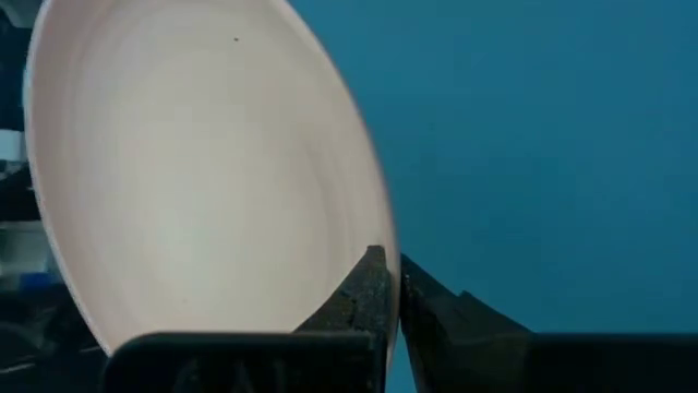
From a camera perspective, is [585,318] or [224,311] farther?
[585,318]

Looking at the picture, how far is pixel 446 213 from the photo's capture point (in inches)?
11.63

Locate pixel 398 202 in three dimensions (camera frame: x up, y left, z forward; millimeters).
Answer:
(-3, -44, 324)

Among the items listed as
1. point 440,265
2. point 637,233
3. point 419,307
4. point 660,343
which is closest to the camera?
point 660,343

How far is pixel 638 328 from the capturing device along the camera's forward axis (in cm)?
21.5

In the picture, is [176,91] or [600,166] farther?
[600,166]

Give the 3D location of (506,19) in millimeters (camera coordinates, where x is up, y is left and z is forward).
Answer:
(136, -118, 265)

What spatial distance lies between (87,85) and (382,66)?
0.243 m

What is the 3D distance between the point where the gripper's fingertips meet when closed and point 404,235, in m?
0.214

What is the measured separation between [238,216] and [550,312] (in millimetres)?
223

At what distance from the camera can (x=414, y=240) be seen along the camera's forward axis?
12.34 inches

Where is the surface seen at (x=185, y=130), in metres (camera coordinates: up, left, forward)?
(0.029, 0.070, 0.149)

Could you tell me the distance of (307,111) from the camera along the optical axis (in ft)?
0.388

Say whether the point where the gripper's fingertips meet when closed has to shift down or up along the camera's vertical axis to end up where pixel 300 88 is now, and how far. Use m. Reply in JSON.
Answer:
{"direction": "up", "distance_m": 0.055}

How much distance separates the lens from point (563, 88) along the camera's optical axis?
0.791 feet

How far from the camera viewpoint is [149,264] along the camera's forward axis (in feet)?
0.566

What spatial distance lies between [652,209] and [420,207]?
156 millimetres

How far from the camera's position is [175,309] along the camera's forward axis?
0.549 ft

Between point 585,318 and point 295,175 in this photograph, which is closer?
point 295,175

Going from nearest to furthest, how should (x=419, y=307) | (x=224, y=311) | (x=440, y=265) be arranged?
(x=419, y=307) → (x=224, y=311) → (x=440, y=265)

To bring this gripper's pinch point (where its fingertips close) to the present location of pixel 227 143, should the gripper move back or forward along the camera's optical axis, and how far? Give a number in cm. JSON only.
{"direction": "forward", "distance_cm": 3.3}

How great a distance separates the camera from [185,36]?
133 millimetres

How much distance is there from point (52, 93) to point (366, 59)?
256 mm

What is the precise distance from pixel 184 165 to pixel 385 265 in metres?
0.109

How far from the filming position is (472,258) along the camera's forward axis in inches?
11.08

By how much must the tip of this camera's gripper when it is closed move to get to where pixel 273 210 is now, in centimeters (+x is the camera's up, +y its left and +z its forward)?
(1.4, 4.1, 3.1)

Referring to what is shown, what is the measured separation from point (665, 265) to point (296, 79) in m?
0.238
